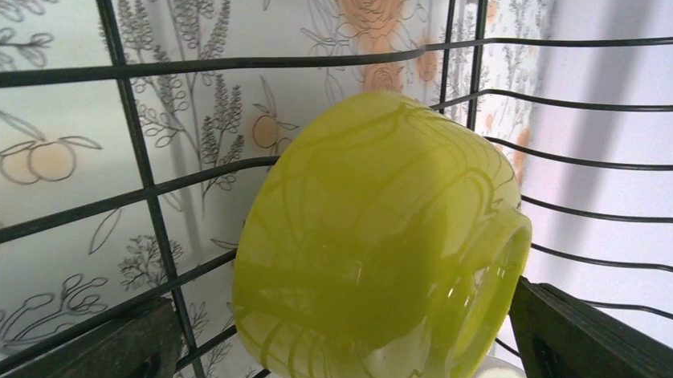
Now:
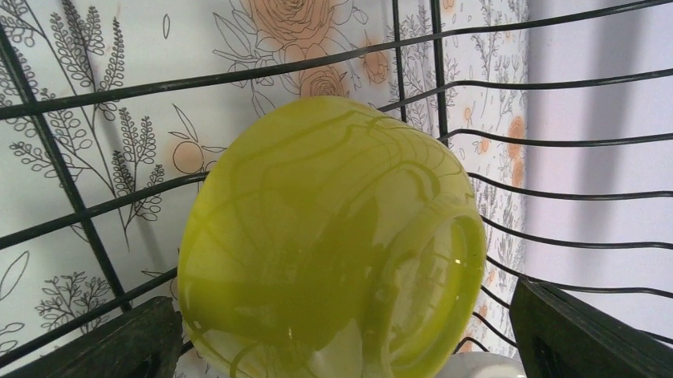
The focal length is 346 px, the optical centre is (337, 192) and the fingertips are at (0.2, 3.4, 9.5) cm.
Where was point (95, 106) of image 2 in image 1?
[197, 72]
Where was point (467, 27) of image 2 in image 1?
[505, 37]
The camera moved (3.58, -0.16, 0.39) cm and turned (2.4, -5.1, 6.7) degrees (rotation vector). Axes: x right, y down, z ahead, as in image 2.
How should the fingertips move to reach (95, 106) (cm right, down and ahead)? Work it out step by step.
In image 1: (197, 72)
Lens distortion: small
With the camera's turn undone = (197, 72) rotated by (-2.4, 5.1, -6.7) degrees = (222, 106)
Parallax in x = 222 - 95 = 127 px
Pixels from centre = 222 - 337 = -115 px
Depth = (focal length · move right - pixels from centre · move ahead) / parallax = (346 · 3.58 - (-115) · 0.39) / 127 = (1238.68 - (-44.85)) / 127 = 1283.53 / 127 = 10.1 cm
Right of the camera = (x - centre x) · depth / focal length = (95 - 337) · 10.1 / 346 = -7.1 cm
Down from the camera = (y - centre y) · depth / focal length = (106 - 192) · 10.1 / 346 = -2.5 cm
From the fingertips = (right, down, depth) - fingertips = (-7.1, -2.5, 10.1) - (0.2, 3.4, 9.5) = (-7.3, -5.9, 0.6) cm
Would the fingertips close on that exact spot? no
